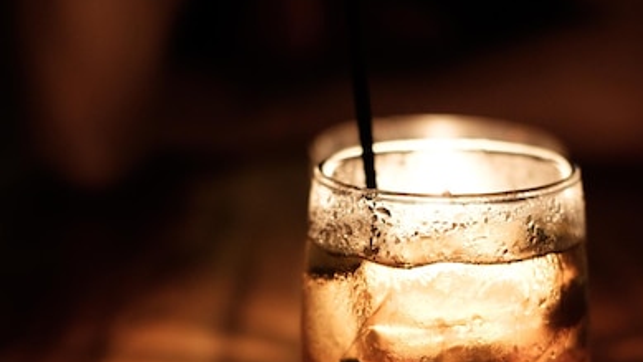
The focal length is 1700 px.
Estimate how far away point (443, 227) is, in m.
0.430
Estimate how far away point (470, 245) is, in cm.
43.4
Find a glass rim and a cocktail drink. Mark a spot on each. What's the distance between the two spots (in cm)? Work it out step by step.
Glass rim: pixel (462, 146), depth ≈ 48.3 cm
Cocktail drink: pixel (445, 349), depth ≈ 43.5 cm
Difference across the image ≈ 5.7 cm
Depth difference = 48.3 - 43.5 = 4.8 cm
Straight-line distance = sqrt(difference across the image^2 + depth difference^2) = sqrt(5.7^2 + 4.8^2) = 7.5 cm
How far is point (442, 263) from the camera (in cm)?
43.6
